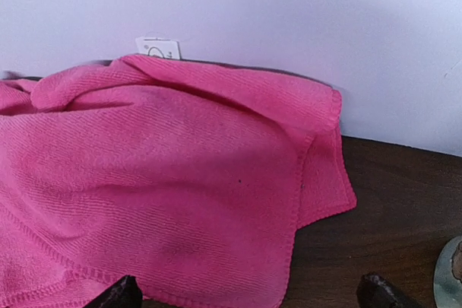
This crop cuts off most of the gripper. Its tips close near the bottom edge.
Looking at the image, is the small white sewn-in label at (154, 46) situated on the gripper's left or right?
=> left
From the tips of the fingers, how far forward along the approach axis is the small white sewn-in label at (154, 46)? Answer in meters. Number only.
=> 0.075
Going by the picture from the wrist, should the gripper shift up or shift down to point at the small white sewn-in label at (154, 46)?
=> up
